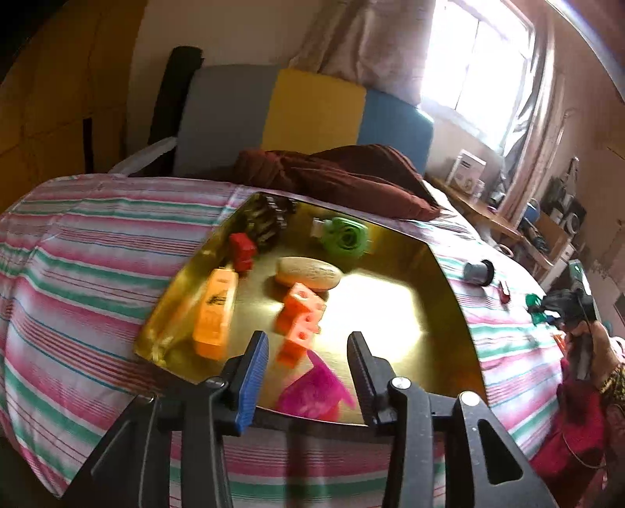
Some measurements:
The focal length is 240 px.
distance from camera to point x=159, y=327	6.1 inches
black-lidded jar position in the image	not in the image
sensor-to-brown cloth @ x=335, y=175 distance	18.7 inches
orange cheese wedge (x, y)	no orange cheese wedge in this image
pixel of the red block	x=242, y=250
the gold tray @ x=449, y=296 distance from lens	9.9 inches
